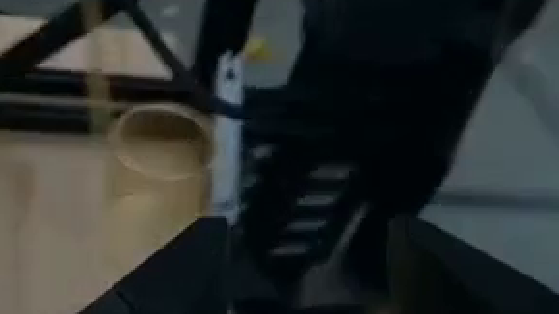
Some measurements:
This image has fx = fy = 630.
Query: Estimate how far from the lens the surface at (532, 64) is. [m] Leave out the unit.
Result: 3.06
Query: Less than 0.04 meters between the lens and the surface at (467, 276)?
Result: No
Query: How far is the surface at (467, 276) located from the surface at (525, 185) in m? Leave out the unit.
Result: 2.36
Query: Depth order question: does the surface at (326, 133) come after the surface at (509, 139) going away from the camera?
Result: No
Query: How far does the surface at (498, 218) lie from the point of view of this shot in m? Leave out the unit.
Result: 2.09
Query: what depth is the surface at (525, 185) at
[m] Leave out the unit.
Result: 2.28
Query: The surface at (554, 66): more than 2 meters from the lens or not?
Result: Yes
